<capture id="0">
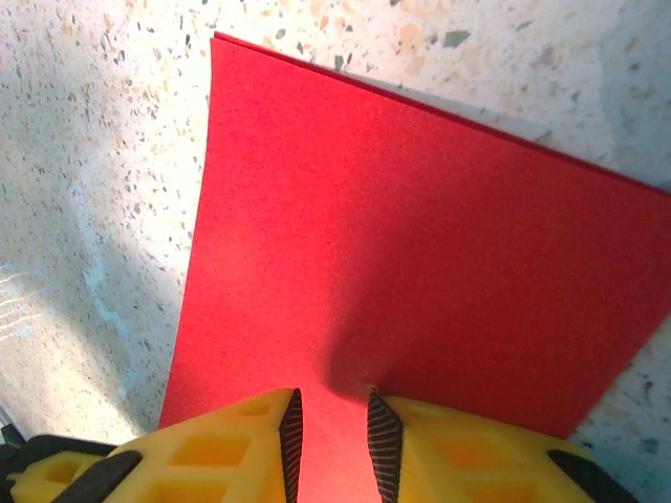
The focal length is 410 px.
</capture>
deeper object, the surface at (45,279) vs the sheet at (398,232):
surface at (45,279)
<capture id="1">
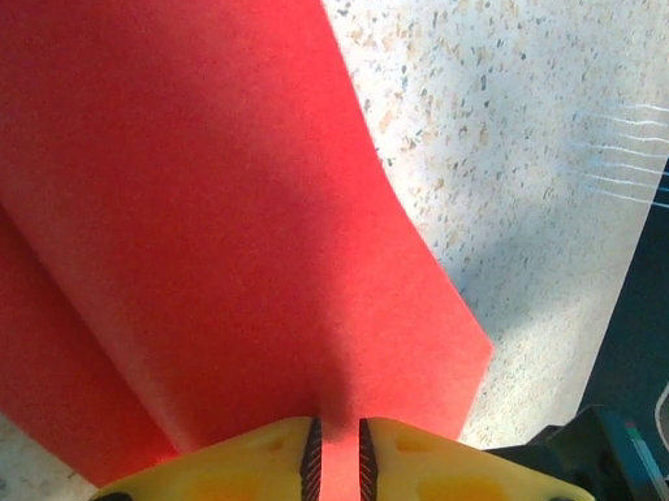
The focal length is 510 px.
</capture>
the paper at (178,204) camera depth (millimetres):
72
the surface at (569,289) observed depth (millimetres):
333
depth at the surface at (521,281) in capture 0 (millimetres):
64
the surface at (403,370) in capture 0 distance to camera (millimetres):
83
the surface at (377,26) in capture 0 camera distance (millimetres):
66
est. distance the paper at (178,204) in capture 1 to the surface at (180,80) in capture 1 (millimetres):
17
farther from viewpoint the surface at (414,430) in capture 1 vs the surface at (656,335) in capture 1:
surface at (656,335) in capture 1
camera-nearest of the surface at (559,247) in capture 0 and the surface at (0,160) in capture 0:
surface at (559,247) in capture 0
